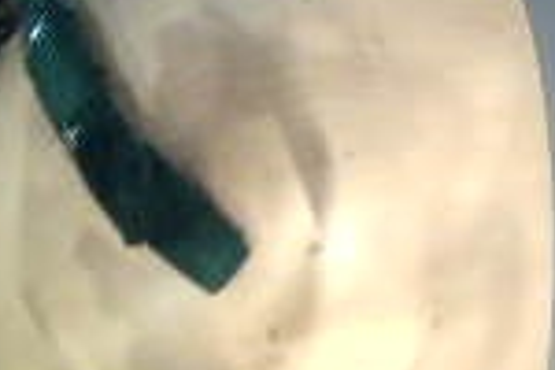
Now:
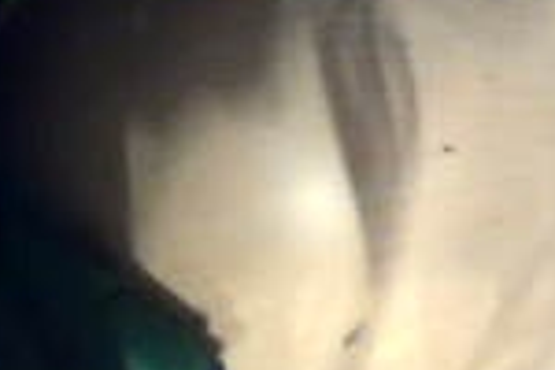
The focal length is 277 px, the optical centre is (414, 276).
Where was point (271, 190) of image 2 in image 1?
[276, 184]
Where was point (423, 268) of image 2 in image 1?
[341, 218]
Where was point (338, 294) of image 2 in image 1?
[302, 228]
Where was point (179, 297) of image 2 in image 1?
[237, 226]
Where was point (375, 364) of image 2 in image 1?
[323, 270]
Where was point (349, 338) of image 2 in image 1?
[310, 248]
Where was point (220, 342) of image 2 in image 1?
[251, 248]
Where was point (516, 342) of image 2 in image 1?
[416, 273]
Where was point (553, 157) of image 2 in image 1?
[406, 161]
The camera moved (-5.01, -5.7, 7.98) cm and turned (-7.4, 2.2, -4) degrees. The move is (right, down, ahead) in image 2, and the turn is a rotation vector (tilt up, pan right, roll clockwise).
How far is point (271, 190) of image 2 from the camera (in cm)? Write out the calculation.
Same point in image 1: (276, 184)
Lens distortion: too large to triangulate
Depth by eye ≈ 5.0 cm
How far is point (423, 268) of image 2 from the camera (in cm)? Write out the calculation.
Same point in image 1: (341, 218)
Lens distortion: small
Without the rotation = (341, 218) rotated by (7.4, -2.2, 4) degrees = (332, 173)
Shift in y = 173 − 268 = -95 px
Pixels from centre = 173 − 276 = -103 px
Depth = (focal length × move down − pixels from centre × move ahead) / shift = (277 × (-5.7) − (-103) × 7.98) / (-95) = (-1578.9 − (-821.94)) / (-95) = -756.96 / (-95) = 8.0 cm
